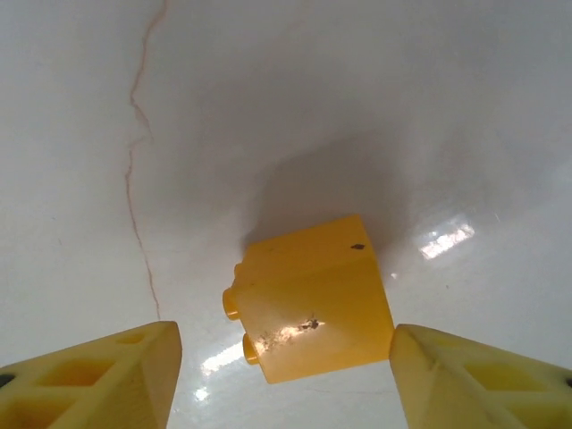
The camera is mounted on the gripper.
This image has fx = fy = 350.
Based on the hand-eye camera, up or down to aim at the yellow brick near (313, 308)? up
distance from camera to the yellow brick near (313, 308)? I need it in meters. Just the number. 0.090
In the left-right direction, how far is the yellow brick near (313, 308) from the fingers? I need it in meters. 0.006 right
